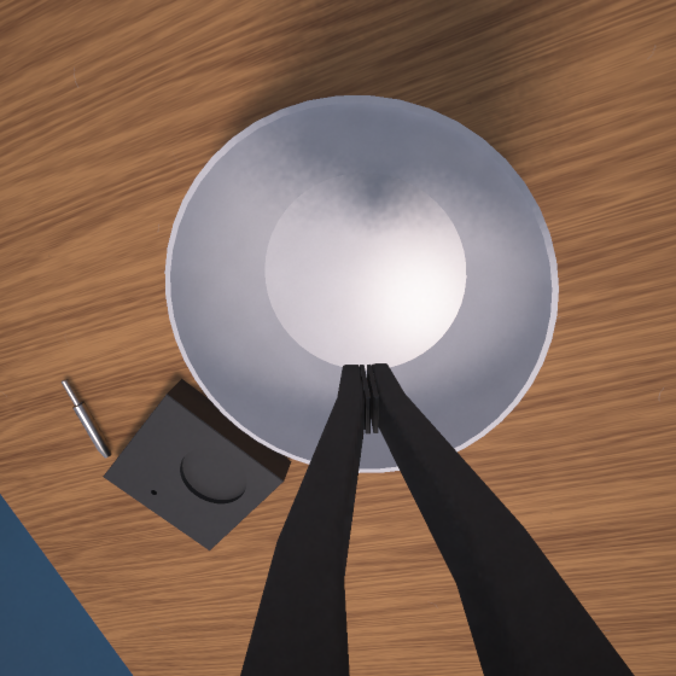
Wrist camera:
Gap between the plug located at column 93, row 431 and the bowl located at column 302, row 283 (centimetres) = 13
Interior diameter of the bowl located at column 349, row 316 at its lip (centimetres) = 14
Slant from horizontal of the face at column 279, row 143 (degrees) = 71
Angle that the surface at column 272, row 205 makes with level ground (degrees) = 48
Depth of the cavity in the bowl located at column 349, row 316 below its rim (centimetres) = 5
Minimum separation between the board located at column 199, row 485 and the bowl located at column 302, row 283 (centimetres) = 5
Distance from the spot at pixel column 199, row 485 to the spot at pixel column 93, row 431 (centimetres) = 8
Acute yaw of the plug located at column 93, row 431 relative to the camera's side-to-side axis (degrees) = 73
